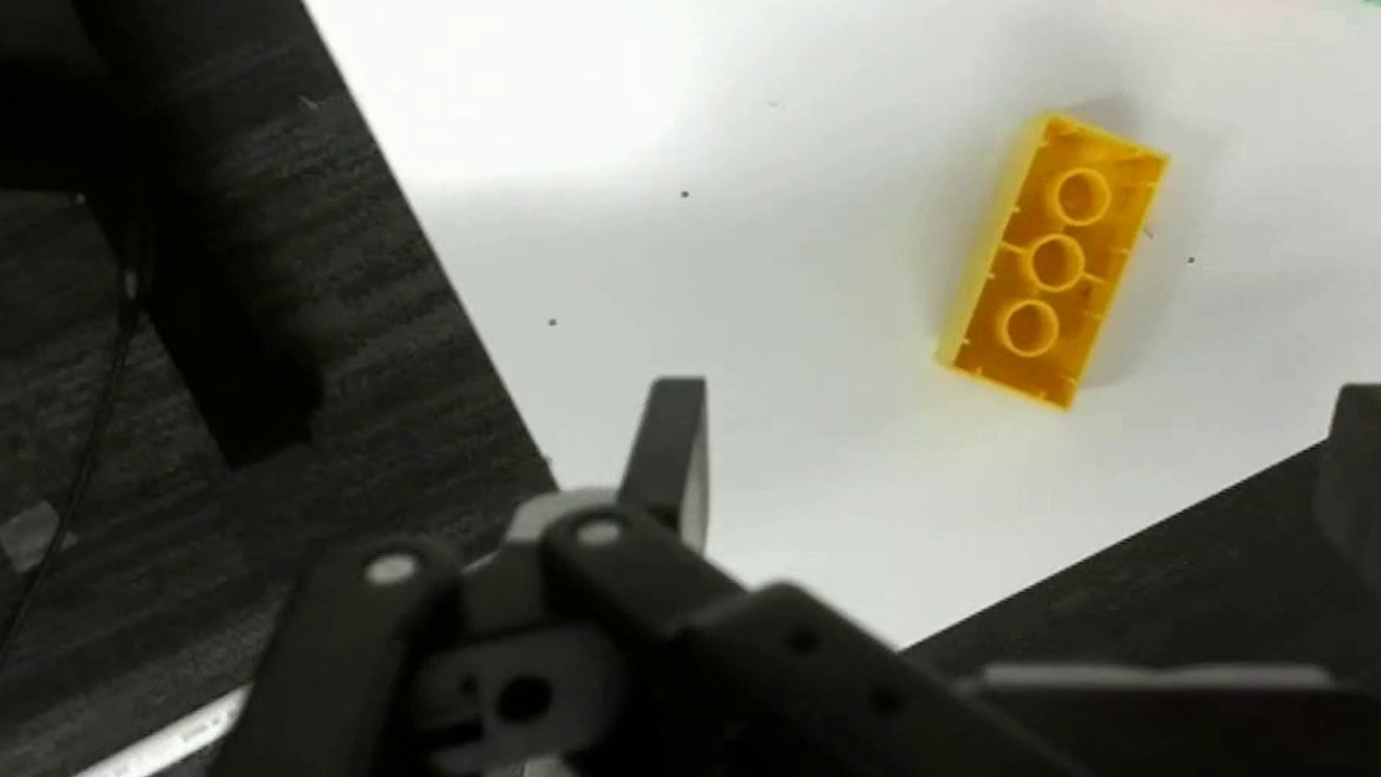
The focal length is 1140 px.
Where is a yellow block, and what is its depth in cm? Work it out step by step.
Pixel: (1055, 258)
Edge pixels: (1000, 386), (1103, 129)
Span in the image = √((1103 - 1000)² + (386 - 129)²) = 277 px
True span ≈ 6.5 cm
Depth = focal length × true span / span in the image = 1140 × 6.5 / 277 = 26.8 cm
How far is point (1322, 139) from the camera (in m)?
0.295
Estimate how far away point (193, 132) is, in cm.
101.5
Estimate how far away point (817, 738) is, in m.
0.080
